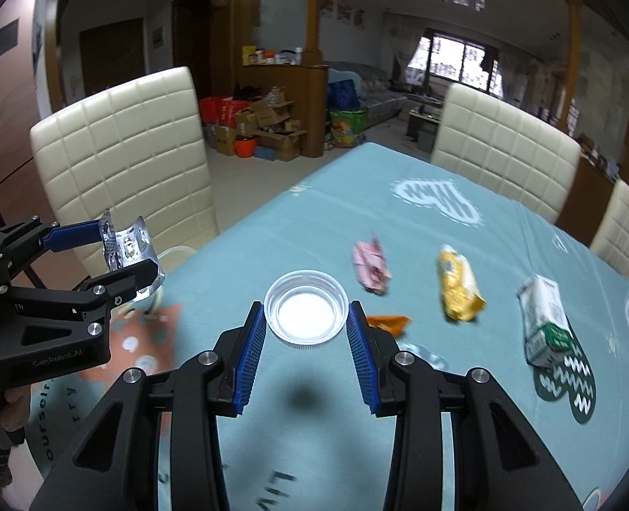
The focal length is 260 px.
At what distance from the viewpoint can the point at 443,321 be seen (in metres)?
0.22

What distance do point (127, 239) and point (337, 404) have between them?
0.19m

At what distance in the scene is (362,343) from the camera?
3.47 inches

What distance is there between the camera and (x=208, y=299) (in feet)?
0.74

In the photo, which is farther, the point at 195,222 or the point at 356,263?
the point at 195,222

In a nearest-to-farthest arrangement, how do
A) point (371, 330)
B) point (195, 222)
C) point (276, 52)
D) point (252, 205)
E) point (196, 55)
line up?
point (371, 330) → point (195, 222) → point (252, 205) → point (276, 52) → point (196, 55)

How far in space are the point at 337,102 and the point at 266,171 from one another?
1083 mm

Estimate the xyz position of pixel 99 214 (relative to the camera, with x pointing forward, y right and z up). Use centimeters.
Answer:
(39.1, -43.9, 8.2)

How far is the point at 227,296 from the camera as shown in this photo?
0.23 meters

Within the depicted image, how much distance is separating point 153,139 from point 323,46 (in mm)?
3559

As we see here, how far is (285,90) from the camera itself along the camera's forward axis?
1903 millimetres

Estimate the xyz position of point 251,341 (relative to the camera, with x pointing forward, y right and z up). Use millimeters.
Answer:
(90, -23, -32)

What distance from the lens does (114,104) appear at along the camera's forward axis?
330mm

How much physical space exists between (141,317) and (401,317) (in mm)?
236

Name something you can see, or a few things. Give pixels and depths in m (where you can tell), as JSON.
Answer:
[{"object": "white plastic lid", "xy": [305, 310], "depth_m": 0.127}, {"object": "white-green carton", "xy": [546, 320]}, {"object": "pink wrapper", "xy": [370, 267], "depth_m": 0.248}, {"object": "blue tablecloth", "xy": [348, 198], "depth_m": 0.364}, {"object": "orange wrapper", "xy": [388, 323]}, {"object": "yellow packet", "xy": [458, 285], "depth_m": 0.230}]

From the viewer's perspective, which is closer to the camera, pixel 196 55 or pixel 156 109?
pixel 156 109

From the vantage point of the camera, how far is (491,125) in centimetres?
45.2

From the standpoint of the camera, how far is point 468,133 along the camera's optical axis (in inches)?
19.35
